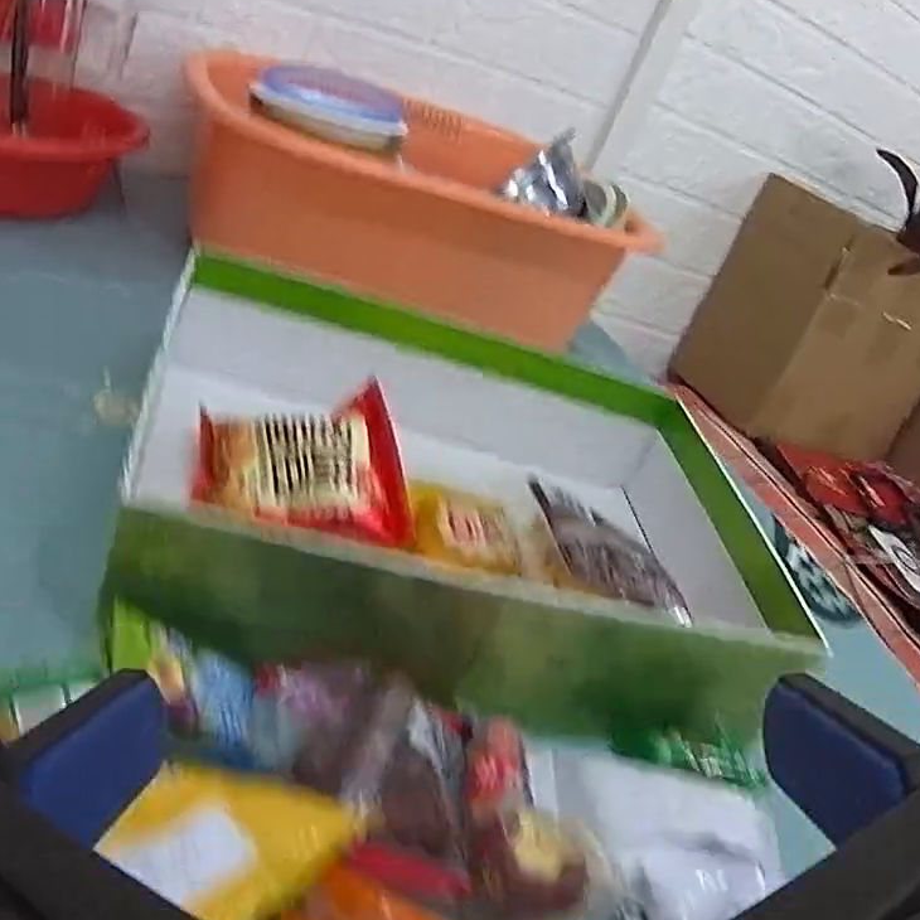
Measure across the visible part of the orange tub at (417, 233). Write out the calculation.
Physical span ≈ 27.4 cm
Edges: (197, 137), (616, 266)
Span in the image = sqrt((616 - 197)^2 + (266 - 137)^2) = 438 px
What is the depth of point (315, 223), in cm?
51.0
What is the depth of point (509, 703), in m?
0.329
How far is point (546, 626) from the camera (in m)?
0.308
